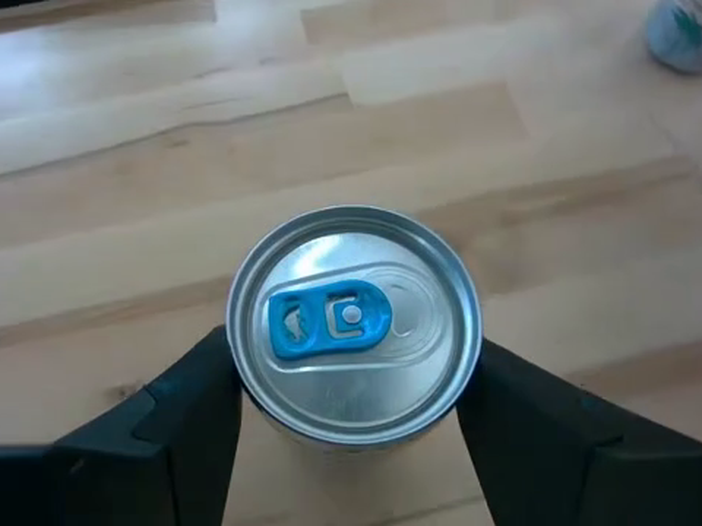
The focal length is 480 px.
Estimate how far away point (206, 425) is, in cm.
7.2
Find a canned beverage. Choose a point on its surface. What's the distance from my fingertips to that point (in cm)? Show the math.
Where the fingertips would meet: at (348, 350), depth: about 11.0 cm
Canned beverage: at (353, 316), depth: about 9.5 cm
Ahead = object depth - fingertip depth = 9.5 - 11.0 = -1.5 cm
Right of the fingertips: about 0.0 cm
Down from the fingertips: about -0.9 cm
Straight-line distance = sqrt(ahead^2 + right^2 + down^2) = sqrt((-1.5)^2 + 0.0^2 + (-0.9)^2) = 1.7 cm
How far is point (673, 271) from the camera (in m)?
0.251
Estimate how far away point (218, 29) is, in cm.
31.7
